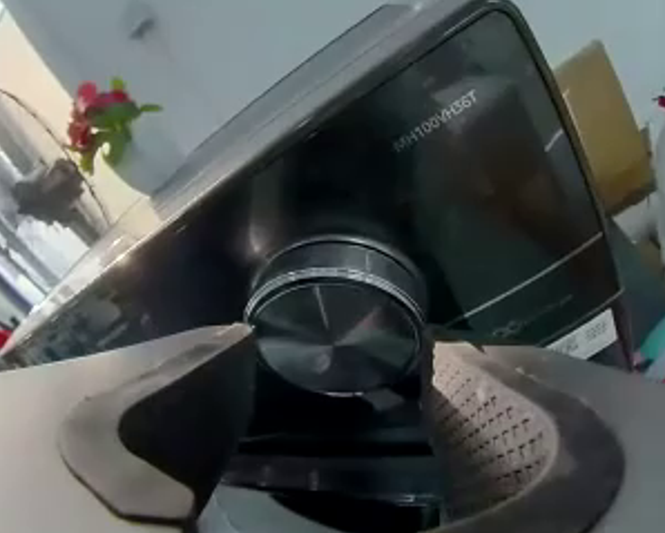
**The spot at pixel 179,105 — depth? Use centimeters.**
Roughly 83.5 cm from the viewpoint.

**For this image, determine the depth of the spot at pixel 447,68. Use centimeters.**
The depth is 8.1 cm.

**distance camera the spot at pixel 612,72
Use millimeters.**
It's 653 mm away.

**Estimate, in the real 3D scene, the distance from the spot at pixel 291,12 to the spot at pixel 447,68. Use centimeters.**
Somewhere around 80.1 cm.

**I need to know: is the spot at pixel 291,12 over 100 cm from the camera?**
No

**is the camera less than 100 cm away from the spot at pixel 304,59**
Yes

